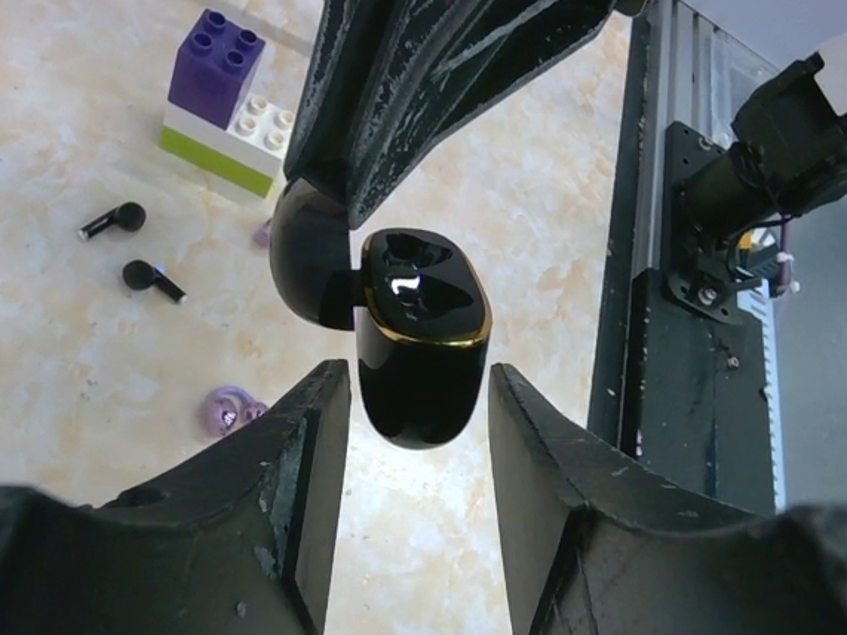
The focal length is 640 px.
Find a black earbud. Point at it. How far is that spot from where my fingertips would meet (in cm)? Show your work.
Where the fingertips would meet: pixel (413, 381), depth ≈ 14.9 cm
Black earbud: pixel (143, 276), depth ≈ 30.9 cm
Forward = object depth - fingertip depth = 30.9 - 14.9 = 16.0 cm
Right of the fingertips ≈ -13.1 cm
Down from the fingertips ≈ -3.0 cm
Total distance = √(forward² + right² + down²) = √(16.0² + (-13.1)² + (-3.0)²) = 20.9 cm
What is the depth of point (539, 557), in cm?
8.9
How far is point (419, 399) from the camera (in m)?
0.117
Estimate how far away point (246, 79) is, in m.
0.307
